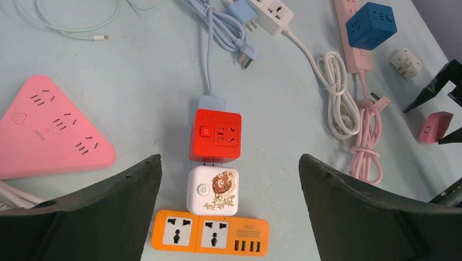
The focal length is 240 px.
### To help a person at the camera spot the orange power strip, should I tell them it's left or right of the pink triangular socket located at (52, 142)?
right

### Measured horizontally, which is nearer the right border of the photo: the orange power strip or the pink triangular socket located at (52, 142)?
the orange power strip

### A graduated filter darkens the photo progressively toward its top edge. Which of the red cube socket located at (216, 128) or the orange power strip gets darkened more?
the red cube socket

